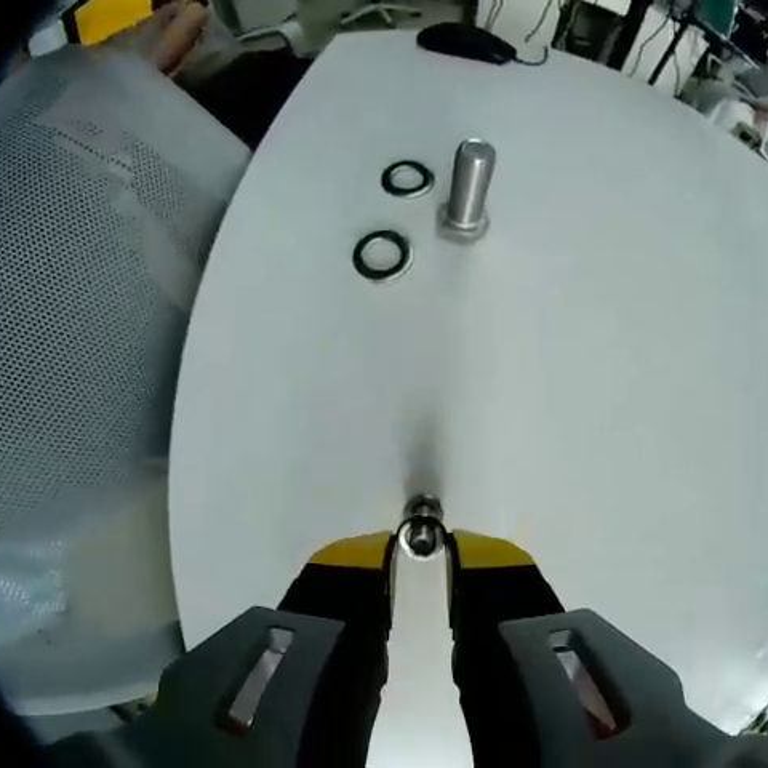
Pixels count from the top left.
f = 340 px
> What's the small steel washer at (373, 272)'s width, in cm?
3.5
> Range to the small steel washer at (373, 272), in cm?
18.7
